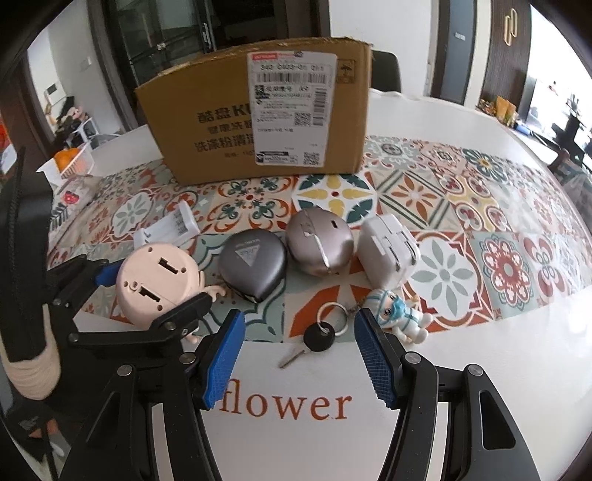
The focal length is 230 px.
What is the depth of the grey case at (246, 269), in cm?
17.3
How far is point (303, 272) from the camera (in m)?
0.184
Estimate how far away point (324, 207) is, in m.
0.224
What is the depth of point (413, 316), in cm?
13.7
